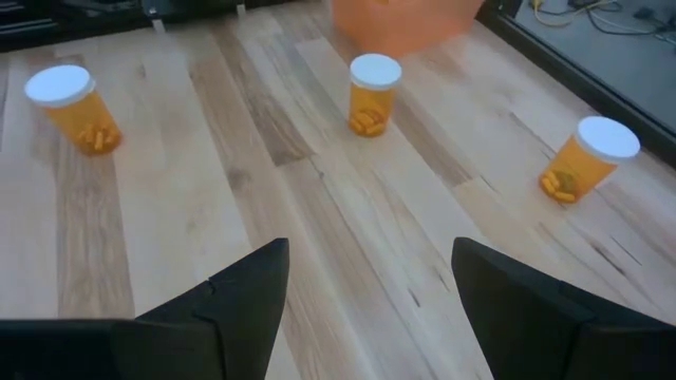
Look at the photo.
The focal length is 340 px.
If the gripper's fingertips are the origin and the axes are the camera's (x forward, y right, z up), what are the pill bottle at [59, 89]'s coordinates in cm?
(15.4, -23.0, 9.9)
